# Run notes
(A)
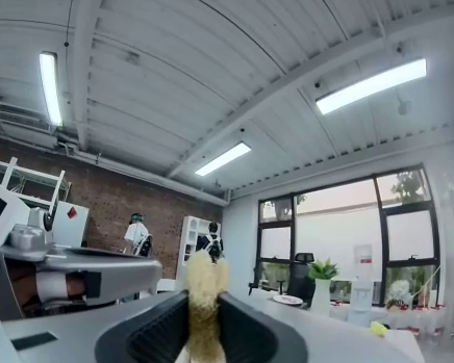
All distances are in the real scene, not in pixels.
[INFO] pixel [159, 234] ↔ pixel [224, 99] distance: 3.15 metres
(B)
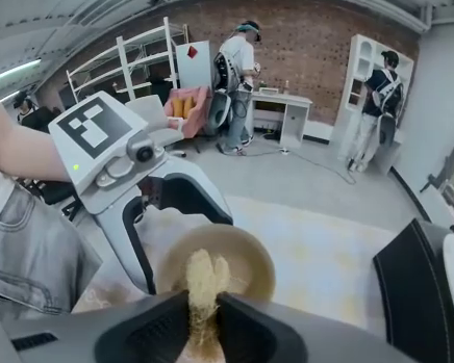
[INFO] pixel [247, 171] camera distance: 2.16 metres
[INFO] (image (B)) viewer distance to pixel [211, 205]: 0.19 metres
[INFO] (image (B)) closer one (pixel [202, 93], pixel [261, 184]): Pixel [261, 184]
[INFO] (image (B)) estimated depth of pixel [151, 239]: 0.24 metres
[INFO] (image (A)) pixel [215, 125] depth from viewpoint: 2.53 metres
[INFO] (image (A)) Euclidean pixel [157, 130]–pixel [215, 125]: 1.03 metres
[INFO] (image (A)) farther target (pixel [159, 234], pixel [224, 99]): Pixel [159, 234]
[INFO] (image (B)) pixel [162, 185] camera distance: 0.19 metres
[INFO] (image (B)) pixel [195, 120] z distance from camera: 2.35 metres
